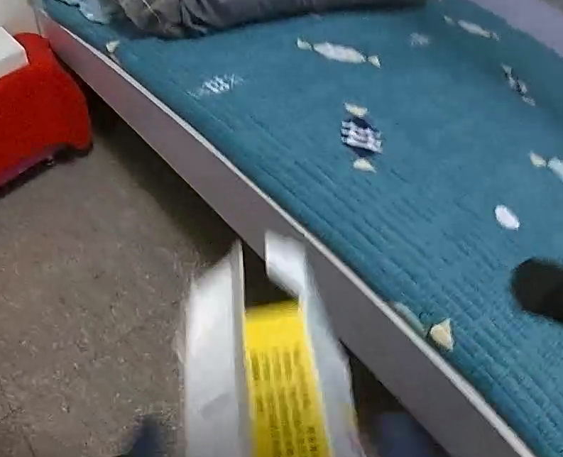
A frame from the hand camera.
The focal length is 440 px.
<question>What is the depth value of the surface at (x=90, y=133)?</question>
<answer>Maybe 1.158 m.</answer>
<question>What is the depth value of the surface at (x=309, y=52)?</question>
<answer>Looks like 0.835 m.</answer>
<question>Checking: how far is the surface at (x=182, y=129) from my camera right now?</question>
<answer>Somewhere near 0.690 m.</answer>
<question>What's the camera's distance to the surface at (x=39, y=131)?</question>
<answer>Maybe 1.020 m.</answer>
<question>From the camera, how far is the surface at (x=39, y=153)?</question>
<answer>I'd estimate 1.062 m.</answer>
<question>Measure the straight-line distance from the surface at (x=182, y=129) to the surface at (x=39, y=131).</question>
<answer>roughly 0.591 m</answer>
